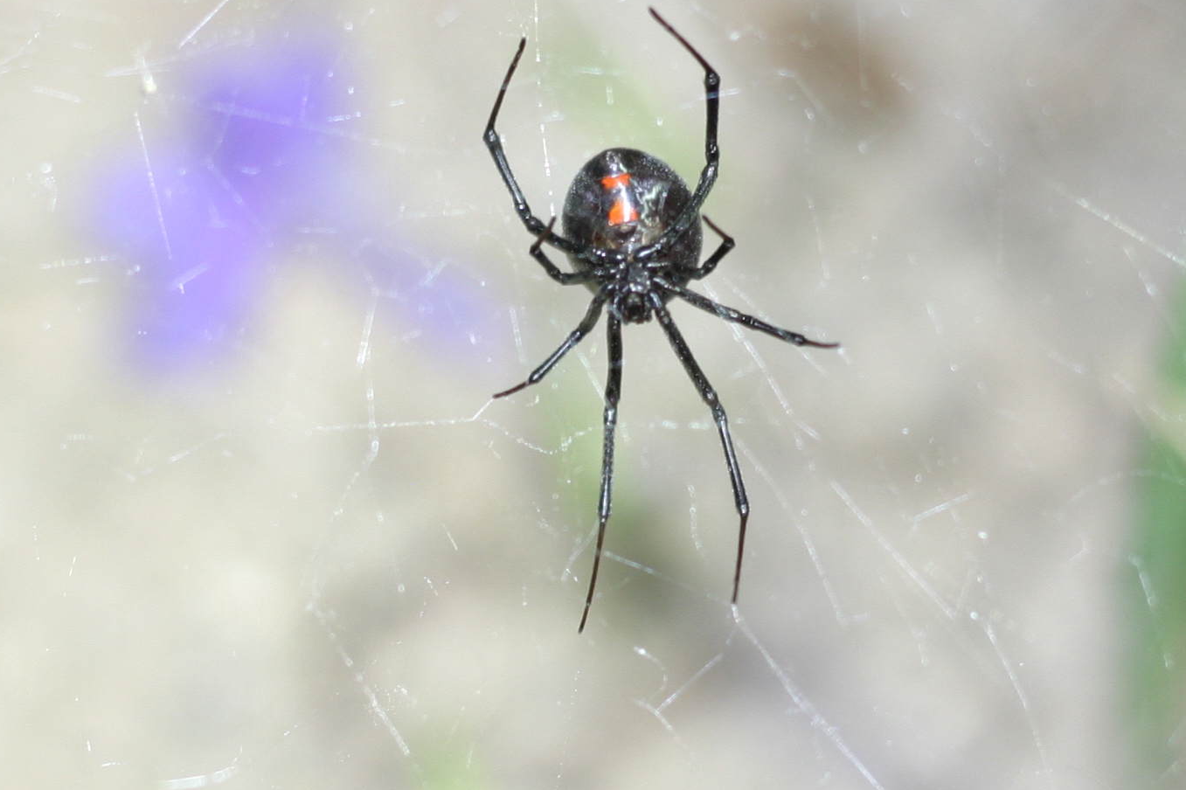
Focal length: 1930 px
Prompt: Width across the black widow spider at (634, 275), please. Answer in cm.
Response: From the image, the width of the black widow spider at (634, 275) is estimated at 1.8 cm.

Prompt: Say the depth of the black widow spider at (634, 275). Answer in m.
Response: The black widow spider at (634, 275) sits 0.124 m from the camera.

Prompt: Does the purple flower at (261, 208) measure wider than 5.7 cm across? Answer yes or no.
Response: No

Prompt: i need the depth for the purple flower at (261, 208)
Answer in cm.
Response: The purple flower at (261, 208) lies at roughly 13.3 cm from the camera.

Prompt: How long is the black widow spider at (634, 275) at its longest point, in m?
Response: The estimated length of the black widow spider at (634, 275) is 0.037 m.

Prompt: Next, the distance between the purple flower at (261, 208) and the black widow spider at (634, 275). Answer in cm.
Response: A string stretched from the purple flower at (261, 208) to the black widow spider at (634, 275) would measure 2.8 cm.

